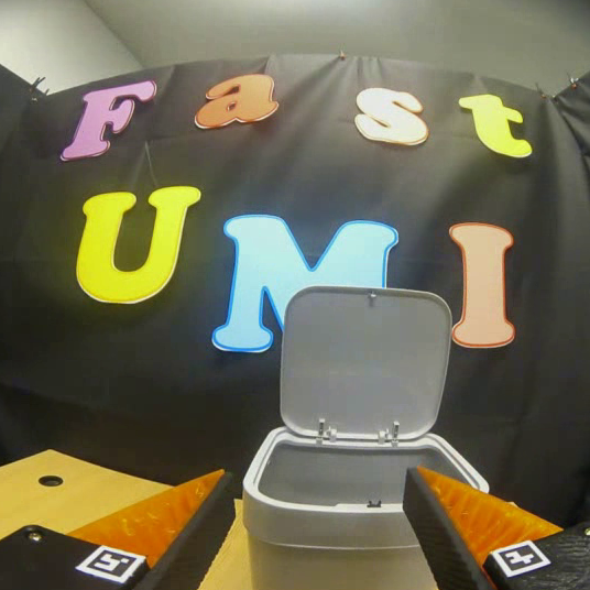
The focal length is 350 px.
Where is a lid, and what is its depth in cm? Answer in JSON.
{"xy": [365, 345], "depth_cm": 38.5}
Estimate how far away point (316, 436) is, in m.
0.395
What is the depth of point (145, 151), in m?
0.686
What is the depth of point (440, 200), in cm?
68.0
